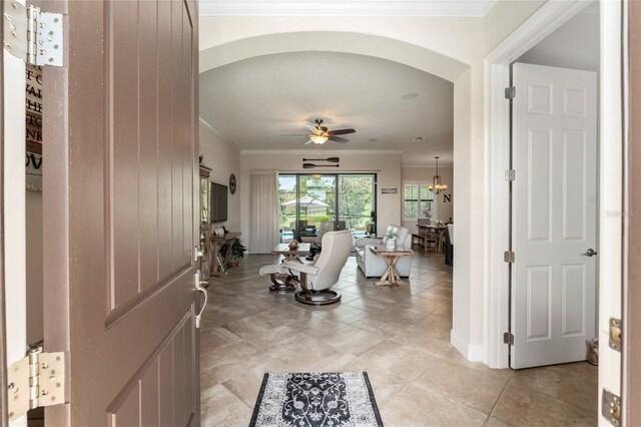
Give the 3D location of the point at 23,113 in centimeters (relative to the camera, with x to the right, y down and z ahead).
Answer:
(-53, -18, 51)

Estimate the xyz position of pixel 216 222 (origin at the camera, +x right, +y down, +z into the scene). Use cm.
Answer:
(-213, 18, 594)

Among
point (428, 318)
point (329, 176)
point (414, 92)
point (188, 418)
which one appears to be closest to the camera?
point (188, 418)

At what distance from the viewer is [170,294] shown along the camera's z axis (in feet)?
3.45

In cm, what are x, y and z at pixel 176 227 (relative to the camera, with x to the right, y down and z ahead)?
(-56, 5, 112)

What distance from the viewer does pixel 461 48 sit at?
2.36 meters

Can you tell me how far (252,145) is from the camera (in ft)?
24.2

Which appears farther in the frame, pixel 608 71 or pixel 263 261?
pixel 263 261

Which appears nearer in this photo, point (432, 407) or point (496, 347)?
point (432, 407)

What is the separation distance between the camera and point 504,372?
2.24 m

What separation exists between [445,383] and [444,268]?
444cm

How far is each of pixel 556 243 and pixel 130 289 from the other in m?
2.81

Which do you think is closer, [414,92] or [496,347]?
[496,347]

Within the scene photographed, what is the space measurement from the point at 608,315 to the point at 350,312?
10.1ft

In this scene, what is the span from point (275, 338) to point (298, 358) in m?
0.45

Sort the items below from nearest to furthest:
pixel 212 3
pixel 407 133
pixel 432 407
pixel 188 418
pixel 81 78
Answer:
pixel 81 78 → pixel 188 418 → pixel 432 407 → pixel 212 3 → pixel 407 133

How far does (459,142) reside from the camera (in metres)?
2.64

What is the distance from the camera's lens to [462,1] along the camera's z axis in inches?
88.6

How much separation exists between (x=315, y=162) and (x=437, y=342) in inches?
241

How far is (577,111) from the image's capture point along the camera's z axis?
230cm

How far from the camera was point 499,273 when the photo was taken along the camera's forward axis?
2.28 metres

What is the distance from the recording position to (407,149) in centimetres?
789

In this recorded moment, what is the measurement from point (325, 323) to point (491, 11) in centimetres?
322
